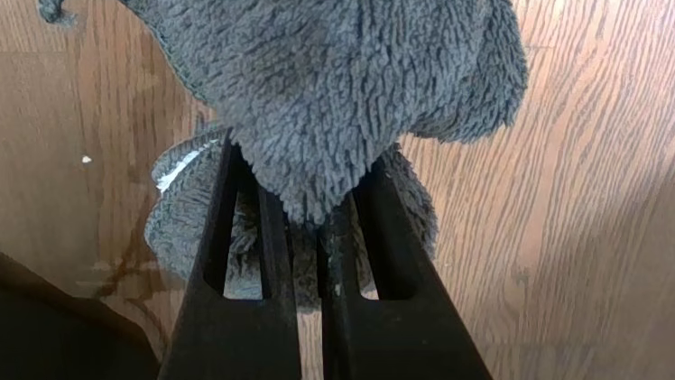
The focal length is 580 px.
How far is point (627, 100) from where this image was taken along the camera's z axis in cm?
50.1

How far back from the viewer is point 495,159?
1.692 ft

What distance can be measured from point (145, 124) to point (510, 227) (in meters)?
0.333

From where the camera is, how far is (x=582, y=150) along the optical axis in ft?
1.707

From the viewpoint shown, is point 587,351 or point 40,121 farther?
point 587,351

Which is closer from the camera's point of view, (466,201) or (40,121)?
(40,121)

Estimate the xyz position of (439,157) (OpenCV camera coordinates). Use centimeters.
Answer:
(8.3, -2.9, 50.6)

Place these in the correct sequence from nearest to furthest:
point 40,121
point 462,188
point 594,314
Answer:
point 40,121
point 462,188
point 594,314

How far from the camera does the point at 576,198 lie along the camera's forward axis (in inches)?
21.48

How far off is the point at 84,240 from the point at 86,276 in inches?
1.59

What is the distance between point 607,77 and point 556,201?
0.382 feet

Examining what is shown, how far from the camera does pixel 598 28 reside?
465 millimetres

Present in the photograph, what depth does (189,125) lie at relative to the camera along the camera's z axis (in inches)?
17.97

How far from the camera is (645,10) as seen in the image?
46.3 cm

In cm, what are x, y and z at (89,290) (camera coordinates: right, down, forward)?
(-23.2, 9.4, 52.8)

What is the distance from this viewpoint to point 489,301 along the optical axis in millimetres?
599

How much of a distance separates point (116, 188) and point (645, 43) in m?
0.436

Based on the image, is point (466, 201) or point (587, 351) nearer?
point (466, 201)

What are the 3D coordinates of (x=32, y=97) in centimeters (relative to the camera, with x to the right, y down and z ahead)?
(-24.1, -7.3, 42.6)

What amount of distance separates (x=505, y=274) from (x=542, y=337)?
0.094m

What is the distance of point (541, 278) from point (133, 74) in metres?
0.418

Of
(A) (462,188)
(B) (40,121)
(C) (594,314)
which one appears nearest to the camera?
(B) (40,121)

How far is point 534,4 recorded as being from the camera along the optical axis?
447mm
